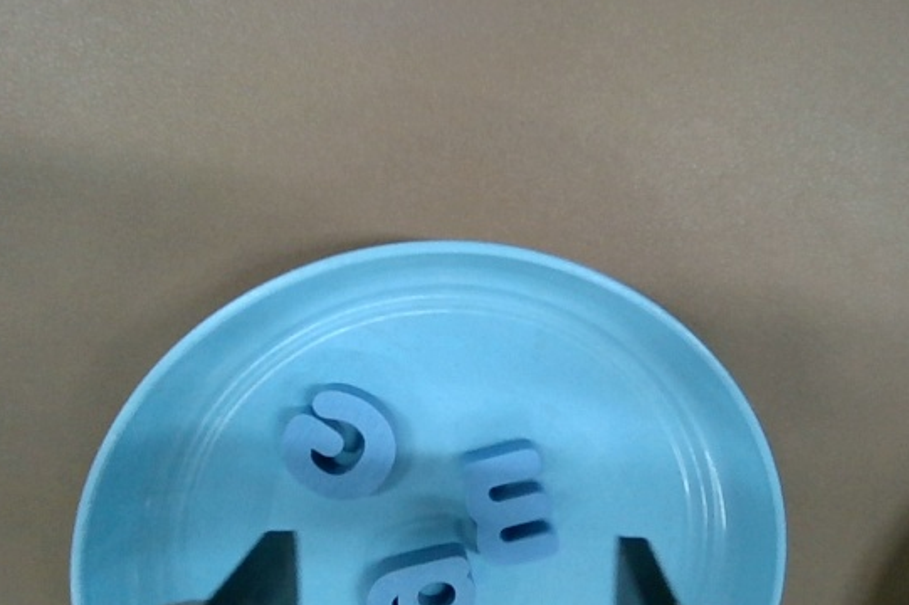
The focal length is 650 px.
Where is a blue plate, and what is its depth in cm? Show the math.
Pixel: (483, 347)
Endpoints: (86, 484), (778, 484)
Span in pixels = 778 − 86 = 692 px
Actual span ≈ 18.2 cm
Distance from the camera = focal length × actual span ÷ span in pixels = 650 × 18.2 ÷ 692 = 17.1 cm
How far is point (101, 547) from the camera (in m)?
0.170
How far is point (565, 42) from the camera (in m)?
0.177
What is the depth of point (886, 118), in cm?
19.1
